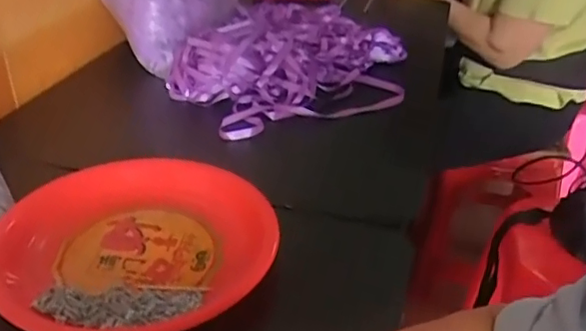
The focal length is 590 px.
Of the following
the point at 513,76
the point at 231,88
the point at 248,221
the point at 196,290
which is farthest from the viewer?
the point at 513,76

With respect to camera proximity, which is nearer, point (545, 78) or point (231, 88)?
point (231, 88)

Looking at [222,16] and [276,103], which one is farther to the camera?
[222,16]

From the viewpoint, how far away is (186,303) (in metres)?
0.436

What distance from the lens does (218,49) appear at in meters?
0.723

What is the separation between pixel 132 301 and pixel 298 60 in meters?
0.404

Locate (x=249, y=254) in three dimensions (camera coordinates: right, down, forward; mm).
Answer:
(-36, 73, 486)

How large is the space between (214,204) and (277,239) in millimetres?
89

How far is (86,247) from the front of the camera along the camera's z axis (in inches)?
19.45

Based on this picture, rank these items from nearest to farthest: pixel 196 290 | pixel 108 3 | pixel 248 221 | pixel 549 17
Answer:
pixel 196 290, pixel 248 221, pixel 108 3, pixel 549 17

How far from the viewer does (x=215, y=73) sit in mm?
722

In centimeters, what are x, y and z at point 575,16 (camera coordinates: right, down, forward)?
(53.2, -28.0, 112.8)

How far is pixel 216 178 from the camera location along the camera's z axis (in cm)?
55.3

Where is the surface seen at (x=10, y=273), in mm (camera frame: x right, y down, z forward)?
(-205, 78, 427)

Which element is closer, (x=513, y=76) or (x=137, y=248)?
(x=137, y=248)

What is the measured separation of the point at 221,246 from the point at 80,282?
117 millimetres

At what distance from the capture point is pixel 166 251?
0.499m

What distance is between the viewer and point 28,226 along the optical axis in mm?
457

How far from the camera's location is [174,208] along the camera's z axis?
0.559m

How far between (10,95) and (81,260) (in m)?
0.339

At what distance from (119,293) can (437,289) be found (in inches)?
35.64

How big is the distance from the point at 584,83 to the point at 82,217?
1.097 meters

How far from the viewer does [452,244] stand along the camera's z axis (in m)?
1.509
